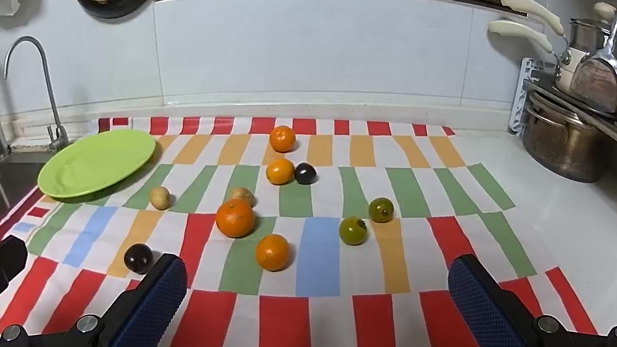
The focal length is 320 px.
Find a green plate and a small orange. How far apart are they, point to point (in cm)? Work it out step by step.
Green plate: at (97, 161), depth: about 44.1 cm
Small orange: at (234, 217), depth: about 30.7 cm
Offset across the image: about 29.4 cm
Depth offset = 44.1 - 30.7 = 13.4 cm
Total distance = sqrt(offset across the image^2 + depth offset^2) = sqrt(29.4^2 + 13.4^2) = 32.3 cm
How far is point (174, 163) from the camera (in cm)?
45.1
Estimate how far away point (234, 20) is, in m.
0.499
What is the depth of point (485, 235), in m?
0.320
